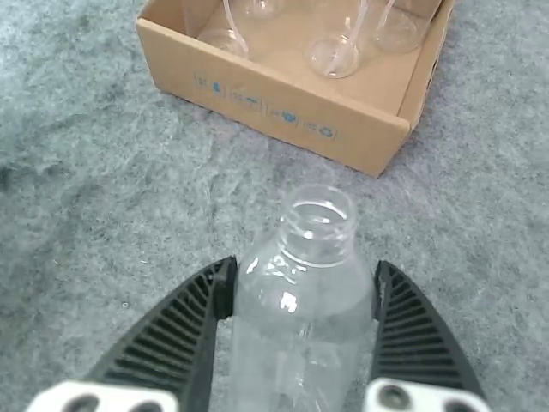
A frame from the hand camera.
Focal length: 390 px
So how far away from us is the surface at (509, 28) in this picture, in mm? No need to be exact.
303
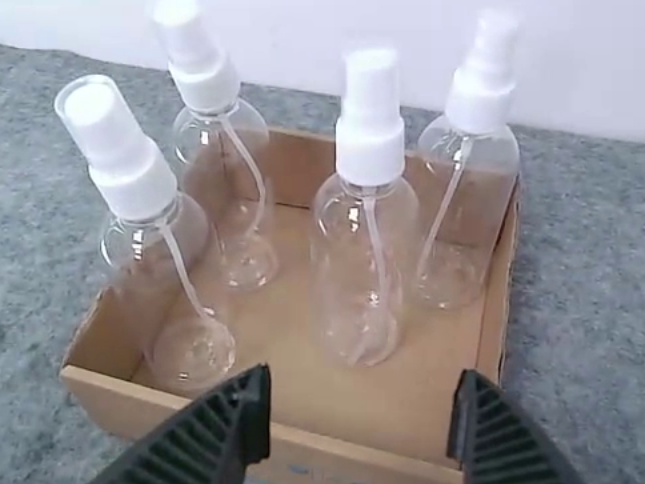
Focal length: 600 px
So how far away from us is the surface at (641, 102) in this picture, in mm? No need to be exact.
371
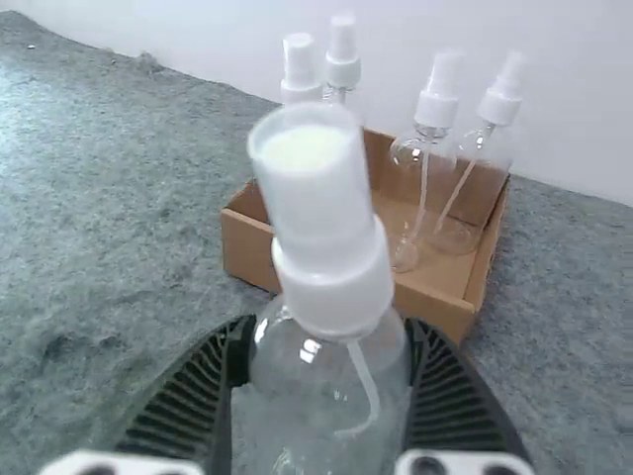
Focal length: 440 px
So how far away from us is the surface at (479, 162) in this picture, in mm? No need to be exact.
318
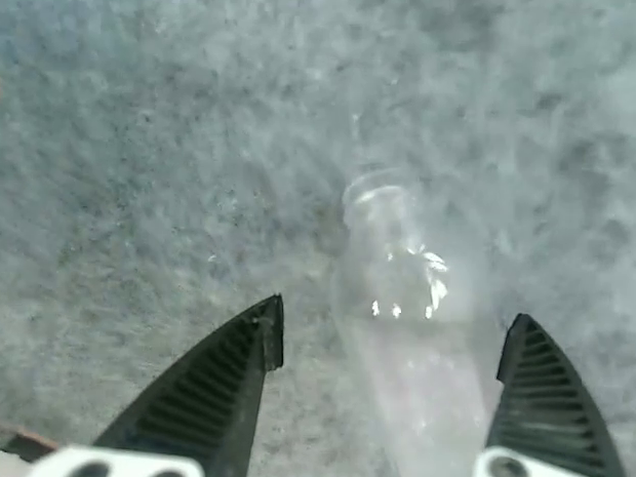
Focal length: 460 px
So how far away from us is the surface at (187, 307) in this picture, in mm? No need to be exact.
160
